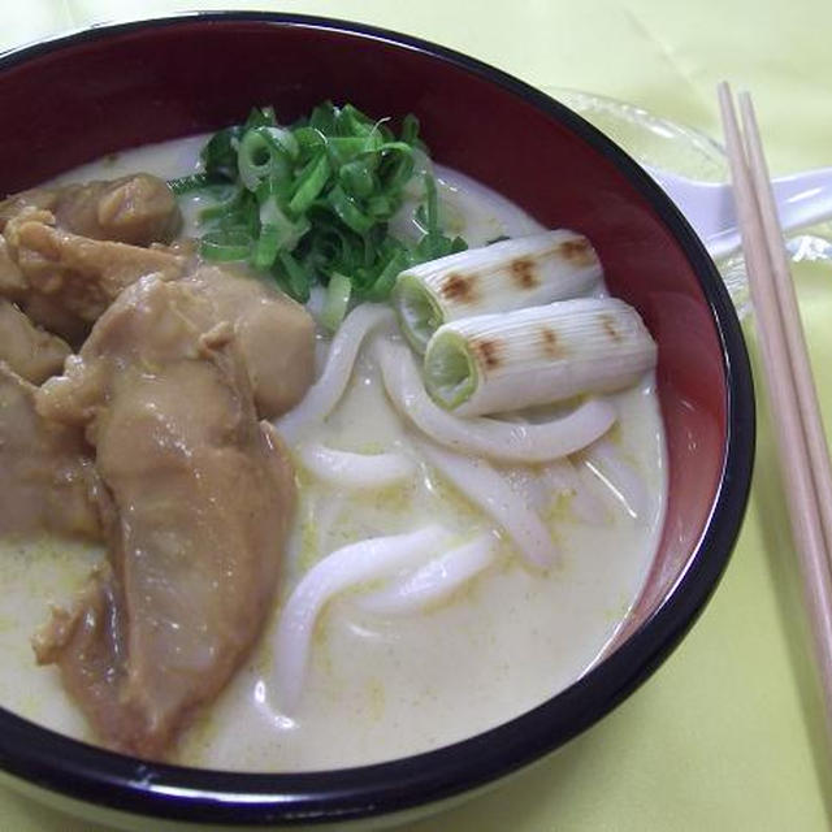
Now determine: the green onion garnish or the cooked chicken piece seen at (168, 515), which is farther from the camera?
the green onion garnish
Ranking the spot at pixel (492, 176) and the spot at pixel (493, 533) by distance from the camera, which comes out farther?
the spot at pixel (492, 176)
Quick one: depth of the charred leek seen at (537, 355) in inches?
13.4 inches
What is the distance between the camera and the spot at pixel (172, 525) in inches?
11.9 inches
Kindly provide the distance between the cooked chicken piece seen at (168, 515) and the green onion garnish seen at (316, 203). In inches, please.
3.3 inches
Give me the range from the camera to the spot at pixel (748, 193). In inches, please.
14.9 inches
